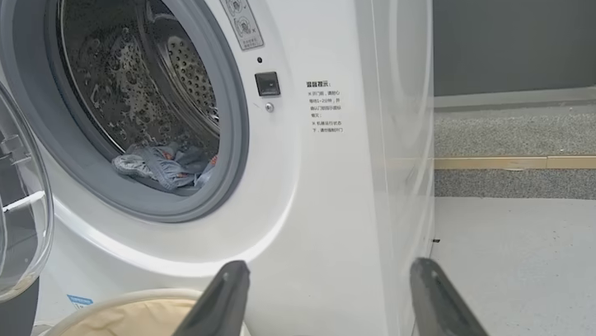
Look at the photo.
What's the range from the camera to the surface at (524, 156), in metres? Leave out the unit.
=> 0.931
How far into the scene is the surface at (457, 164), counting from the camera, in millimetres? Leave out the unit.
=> 995
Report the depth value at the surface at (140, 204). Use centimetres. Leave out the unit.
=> 56.7
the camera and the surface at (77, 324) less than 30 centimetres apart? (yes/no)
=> no
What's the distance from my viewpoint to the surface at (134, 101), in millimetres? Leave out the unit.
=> 629
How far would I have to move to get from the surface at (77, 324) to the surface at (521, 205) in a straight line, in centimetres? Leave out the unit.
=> 94.1
